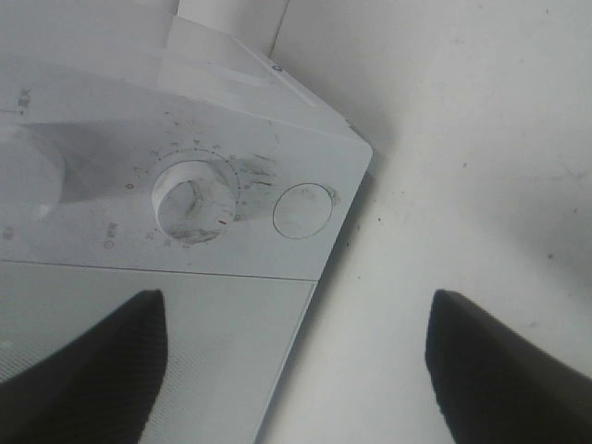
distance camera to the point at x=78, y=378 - 7.6 cm
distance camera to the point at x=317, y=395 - 30.2 cm
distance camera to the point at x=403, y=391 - 23.3 cm
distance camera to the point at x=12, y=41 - 18.0 cm
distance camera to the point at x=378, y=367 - 25.2 cm
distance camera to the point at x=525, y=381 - 7.7 cm
